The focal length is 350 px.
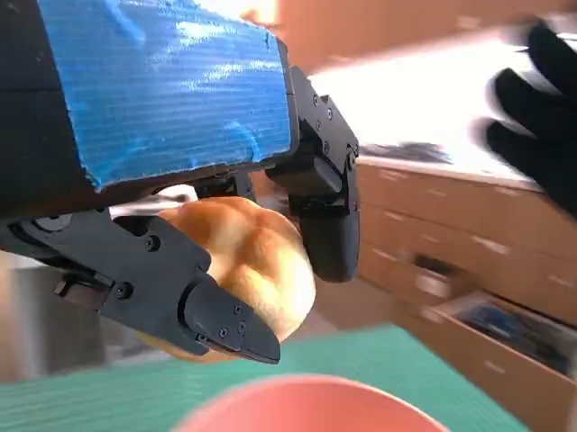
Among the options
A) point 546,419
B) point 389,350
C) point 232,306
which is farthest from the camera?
point 546,419

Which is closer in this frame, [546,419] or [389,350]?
[389,350]

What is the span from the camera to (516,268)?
162.4 cm

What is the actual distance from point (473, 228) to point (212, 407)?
181.0 cm

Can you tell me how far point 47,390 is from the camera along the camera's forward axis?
0.380 m

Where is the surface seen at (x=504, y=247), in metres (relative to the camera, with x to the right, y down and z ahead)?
(1.025, 0.140, 1.657)

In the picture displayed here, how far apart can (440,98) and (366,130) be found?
1.920ft

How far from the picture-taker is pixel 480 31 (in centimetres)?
178.9

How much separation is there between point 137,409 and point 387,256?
2.015 meters

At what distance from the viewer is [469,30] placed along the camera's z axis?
5.937 feet

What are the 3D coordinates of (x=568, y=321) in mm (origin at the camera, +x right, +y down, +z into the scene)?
(1202, 443, 1497)

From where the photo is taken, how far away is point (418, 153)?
2140 mm

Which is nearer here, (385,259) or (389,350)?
(389,350)

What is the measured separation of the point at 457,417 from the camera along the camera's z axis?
374 mm

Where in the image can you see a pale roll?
[243,261]

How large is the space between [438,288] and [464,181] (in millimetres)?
566

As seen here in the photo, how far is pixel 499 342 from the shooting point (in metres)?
1.412

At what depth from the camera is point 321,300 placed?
2.127 metres
